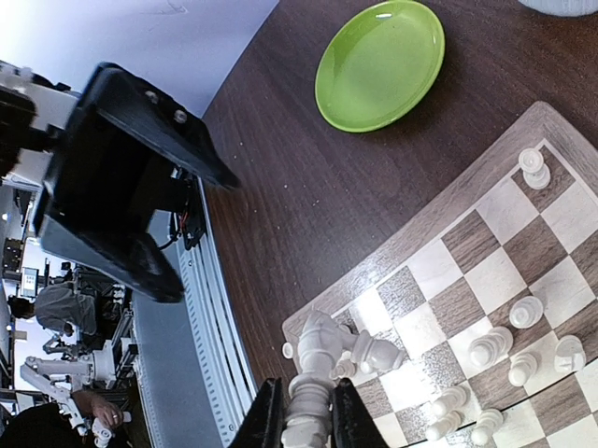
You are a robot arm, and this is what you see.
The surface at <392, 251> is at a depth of 22.2 cm.
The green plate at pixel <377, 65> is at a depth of 27.9 cm.
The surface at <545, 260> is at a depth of 14.2 cm.
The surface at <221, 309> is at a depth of 42.7 cm.
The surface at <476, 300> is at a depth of 17.0 cm.
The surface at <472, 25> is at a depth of 21.4 cm.
